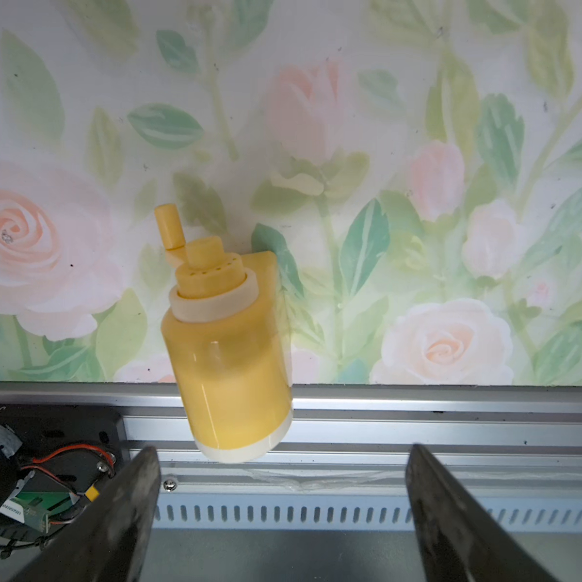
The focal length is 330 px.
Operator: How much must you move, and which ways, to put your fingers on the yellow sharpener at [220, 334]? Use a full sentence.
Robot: The end effector reaches the yellow sharpener at [220, 334] with its fingertips after moving 24 millimetres left, 19 millimetres up and 35 millimetres forward.
